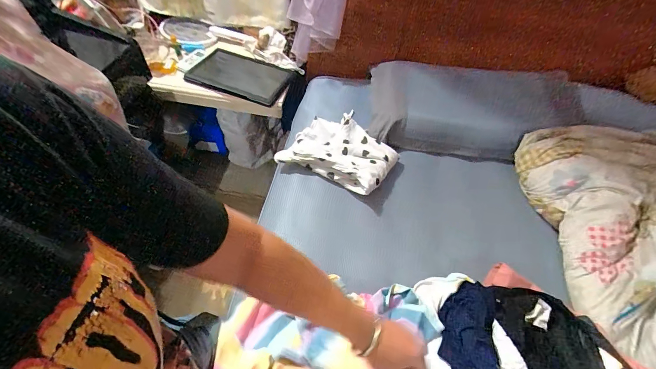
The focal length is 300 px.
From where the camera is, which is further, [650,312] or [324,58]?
[324,58]

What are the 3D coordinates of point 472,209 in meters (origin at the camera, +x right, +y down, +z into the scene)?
(0.472, 0.083, 0.997)

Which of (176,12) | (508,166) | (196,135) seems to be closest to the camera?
(508,166)

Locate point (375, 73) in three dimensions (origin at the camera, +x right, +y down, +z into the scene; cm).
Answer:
(18.0, -42.1, 115.3)

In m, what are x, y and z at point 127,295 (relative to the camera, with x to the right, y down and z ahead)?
(-0.114, 0.064, 0.174)

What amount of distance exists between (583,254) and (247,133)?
3.562ft

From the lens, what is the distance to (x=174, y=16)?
117.0 cm

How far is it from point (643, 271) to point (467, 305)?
32.5cm

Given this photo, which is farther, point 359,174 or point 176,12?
point 176,12

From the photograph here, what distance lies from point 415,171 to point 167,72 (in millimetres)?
936

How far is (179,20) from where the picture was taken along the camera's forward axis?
46.02 inches

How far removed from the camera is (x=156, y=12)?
3.839 feet

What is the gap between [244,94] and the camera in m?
1.029

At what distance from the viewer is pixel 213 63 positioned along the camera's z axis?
1357mm

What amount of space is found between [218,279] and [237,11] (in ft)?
3.975

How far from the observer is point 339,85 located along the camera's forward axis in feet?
3.765

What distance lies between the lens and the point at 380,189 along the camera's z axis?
2.710ft

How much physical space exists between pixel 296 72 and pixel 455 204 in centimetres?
75.5

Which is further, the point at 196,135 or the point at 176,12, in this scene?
the point at 196,135

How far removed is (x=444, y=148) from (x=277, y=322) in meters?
0.705

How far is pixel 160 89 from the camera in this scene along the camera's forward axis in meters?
1.084

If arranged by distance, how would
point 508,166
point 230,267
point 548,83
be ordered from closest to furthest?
point 230,267
point 508,166
point 548,83

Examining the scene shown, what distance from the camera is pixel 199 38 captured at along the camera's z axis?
121.1cm
